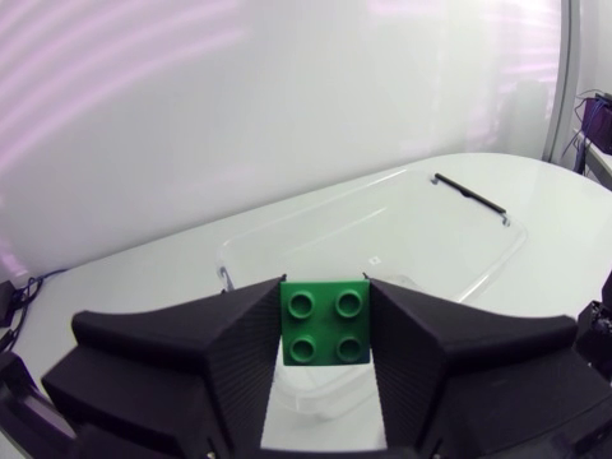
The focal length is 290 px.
What's the distance to the dark green brick at x=325, y=327 from the camera position (cm)? Digits only.
9.8
Need the farther of the surface at x=295, y=163 and the surface at x=189, y=37 from the camera.
surface at x=295, y=163
The surface at x=256, y=14: how much farther than the surface at x=255, y=365 (cm)? Digits only.
35.7
Find the depth of the surface at x=397, y=70. I need it in cm. Digits only.
59.0
